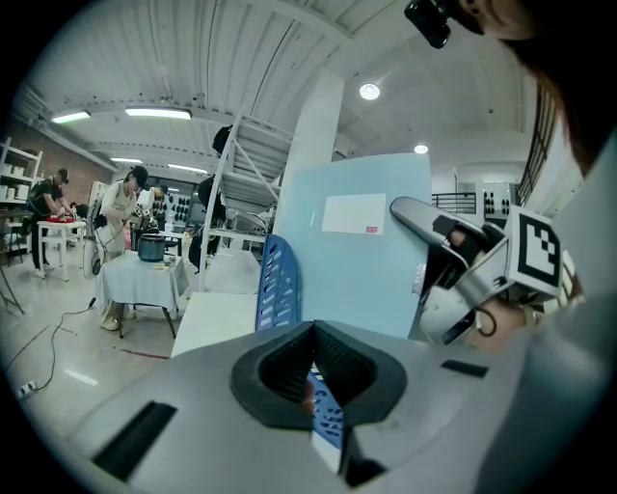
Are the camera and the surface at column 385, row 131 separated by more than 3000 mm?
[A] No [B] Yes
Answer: B
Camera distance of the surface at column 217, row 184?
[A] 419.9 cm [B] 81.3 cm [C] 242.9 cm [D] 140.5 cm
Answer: B
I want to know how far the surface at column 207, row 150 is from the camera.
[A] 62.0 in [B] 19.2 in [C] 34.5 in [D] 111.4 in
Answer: D
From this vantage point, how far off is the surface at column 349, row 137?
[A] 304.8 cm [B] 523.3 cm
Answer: B
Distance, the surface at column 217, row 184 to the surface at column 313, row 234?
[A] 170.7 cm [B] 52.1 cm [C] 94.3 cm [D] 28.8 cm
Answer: C
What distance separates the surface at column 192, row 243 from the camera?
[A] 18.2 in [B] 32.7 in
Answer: B
